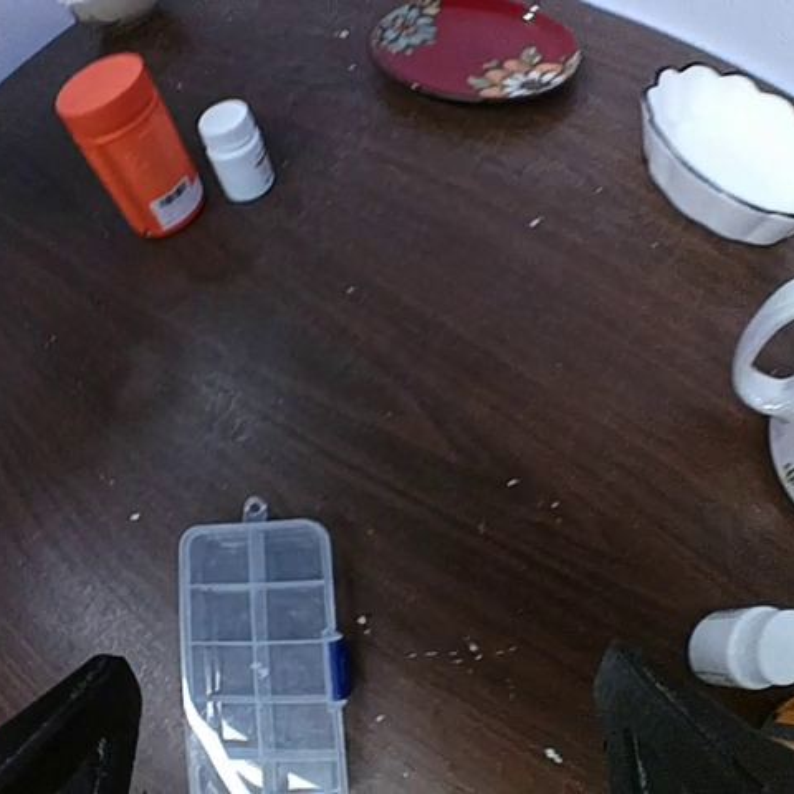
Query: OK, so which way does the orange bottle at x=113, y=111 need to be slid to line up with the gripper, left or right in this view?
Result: Right
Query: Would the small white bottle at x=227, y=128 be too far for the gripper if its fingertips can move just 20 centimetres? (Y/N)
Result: Y
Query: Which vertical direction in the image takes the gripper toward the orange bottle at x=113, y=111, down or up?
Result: Up
